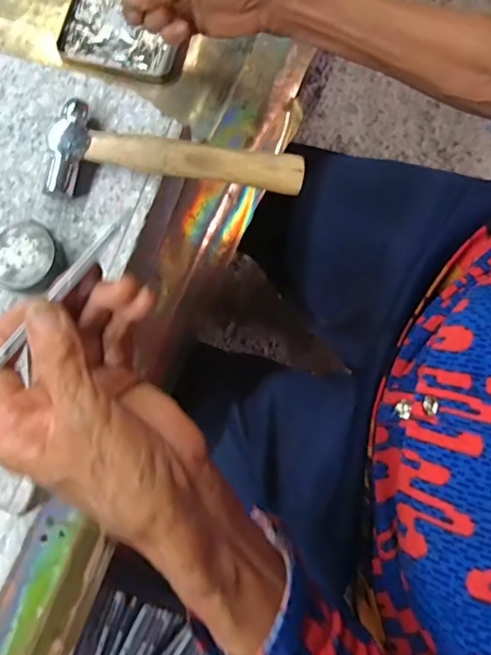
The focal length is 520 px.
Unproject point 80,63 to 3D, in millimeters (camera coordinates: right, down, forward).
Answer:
(-134, -216, 383)

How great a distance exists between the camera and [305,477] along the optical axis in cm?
41.0

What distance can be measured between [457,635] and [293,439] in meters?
0.158

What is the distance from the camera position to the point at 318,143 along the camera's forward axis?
3.126ft

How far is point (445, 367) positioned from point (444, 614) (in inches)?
4.86

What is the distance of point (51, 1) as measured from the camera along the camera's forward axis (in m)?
0.394

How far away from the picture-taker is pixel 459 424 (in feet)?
1.015

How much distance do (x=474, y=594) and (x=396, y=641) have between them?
0.414 ft

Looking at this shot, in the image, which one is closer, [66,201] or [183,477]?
[183,477]

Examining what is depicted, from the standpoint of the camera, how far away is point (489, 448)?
0.288m

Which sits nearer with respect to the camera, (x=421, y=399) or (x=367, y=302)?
(x=421, y=399)

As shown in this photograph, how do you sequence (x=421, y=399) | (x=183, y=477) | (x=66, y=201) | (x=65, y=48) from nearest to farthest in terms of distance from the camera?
(x=183, y=477)
(x=66, y=201)
(x=421, y=399)
(x=65, y=48)

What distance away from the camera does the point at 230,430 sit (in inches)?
16.70

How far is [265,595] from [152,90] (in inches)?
13.75

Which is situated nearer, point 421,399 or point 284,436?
point 421,399

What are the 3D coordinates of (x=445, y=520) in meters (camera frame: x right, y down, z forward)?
(0.104, 0.095, 0.303)

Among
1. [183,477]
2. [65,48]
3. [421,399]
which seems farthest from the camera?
[65,48]

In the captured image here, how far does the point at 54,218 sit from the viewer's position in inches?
11.78

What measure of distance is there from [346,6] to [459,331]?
0.716ft

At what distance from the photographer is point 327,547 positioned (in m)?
0.396

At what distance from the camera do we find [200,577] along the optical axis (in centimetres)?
22.5

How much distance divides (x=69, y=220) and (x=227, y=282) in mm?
629

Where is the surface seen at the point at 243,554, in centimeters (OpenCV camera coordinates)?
(-0.1, 9.1, 24.3)
